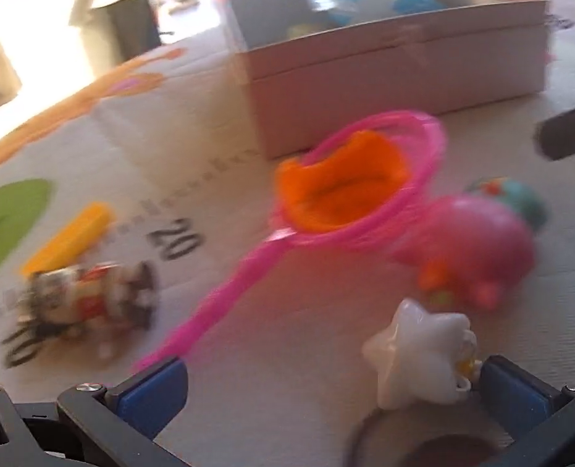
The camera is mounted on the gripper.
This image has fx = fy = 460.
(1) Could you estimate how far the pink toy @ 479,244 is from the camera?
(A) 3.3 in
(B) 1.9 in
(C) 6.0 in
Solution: C
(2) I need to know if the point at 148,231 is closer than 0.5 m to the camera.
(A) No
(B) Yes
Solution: B
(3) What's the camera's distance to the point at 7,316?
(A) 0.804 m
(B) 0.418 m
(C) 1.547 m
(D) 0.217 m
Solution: D
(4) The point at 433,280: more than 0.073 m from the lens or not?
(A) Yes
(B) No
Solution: A
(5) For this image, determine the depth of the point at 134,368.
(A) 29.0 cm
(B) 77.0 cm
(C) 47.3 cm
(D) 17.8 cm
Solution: D
